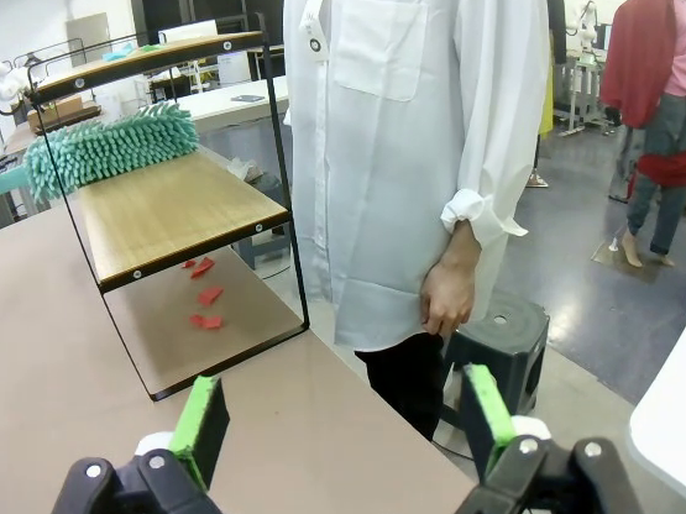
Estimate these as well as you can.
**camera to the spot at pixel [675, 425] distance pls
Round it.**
34 cm

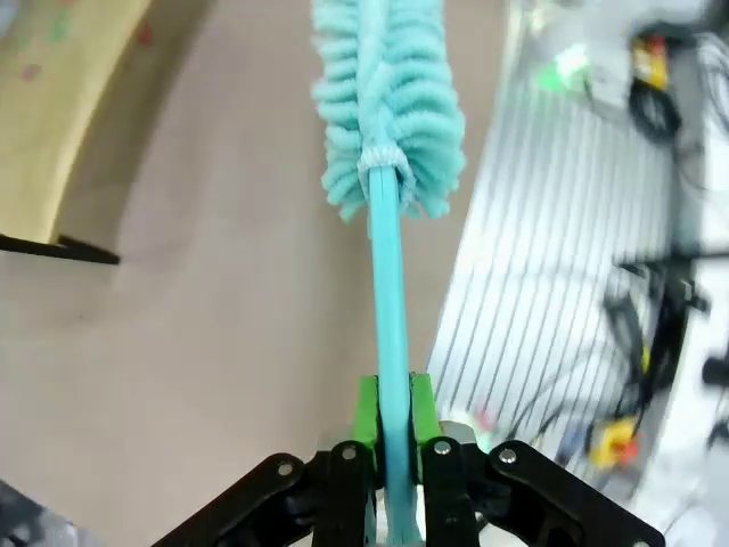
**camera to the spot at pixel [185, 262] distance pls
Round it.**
45 cm

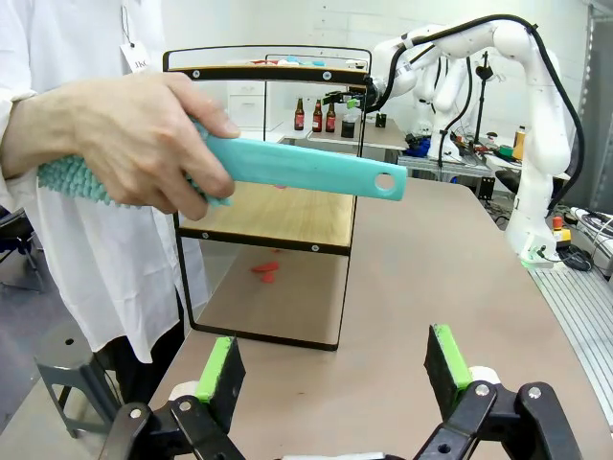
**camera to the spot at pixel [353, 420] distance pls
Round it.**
35 cm

